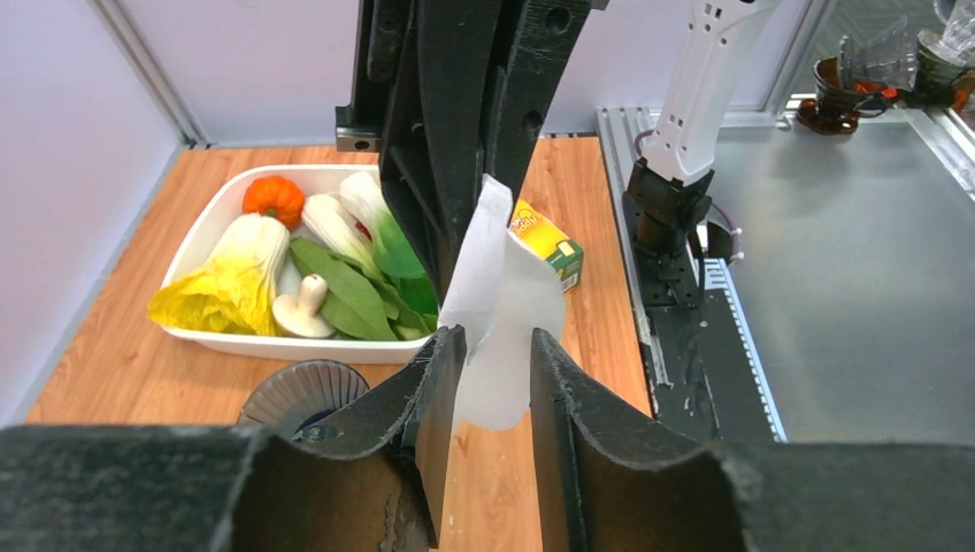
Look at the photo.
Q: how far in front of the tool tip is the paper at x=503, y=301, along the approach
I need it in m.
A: 0.010 meters.
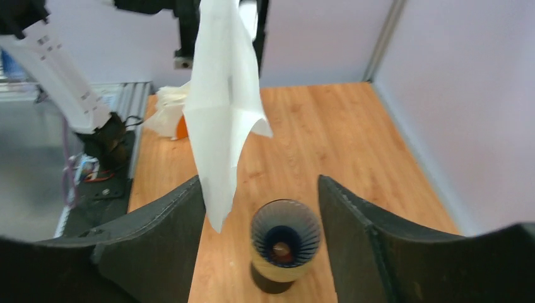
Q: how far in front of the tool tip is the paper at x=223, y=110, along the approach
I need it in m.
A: 0.009 meters.
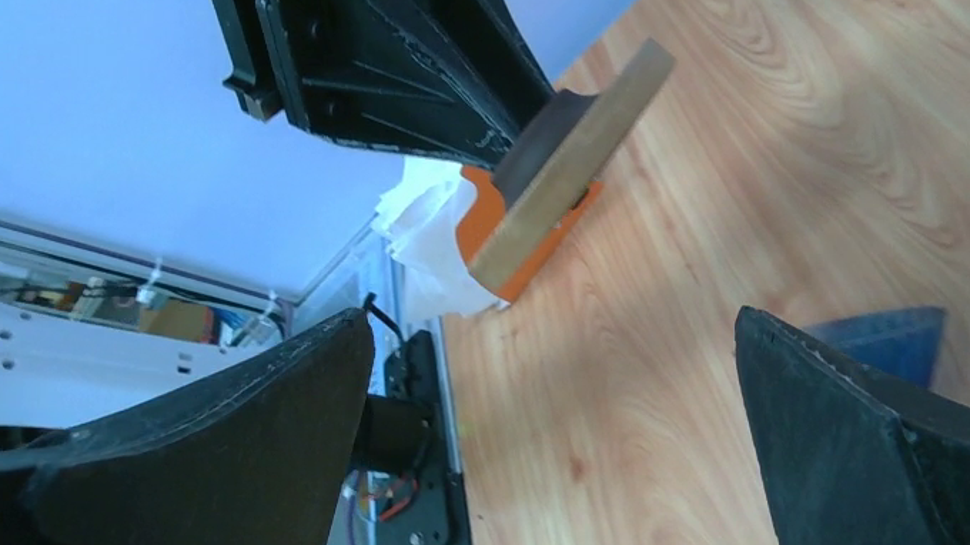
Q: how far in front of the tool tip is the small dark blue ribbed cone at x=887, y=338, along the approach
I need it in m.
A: 0.076 meters.
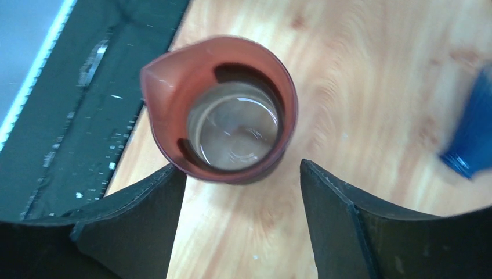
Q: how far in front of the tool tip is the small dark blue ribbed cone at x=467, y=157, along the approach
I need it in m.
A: 0.039 meters.
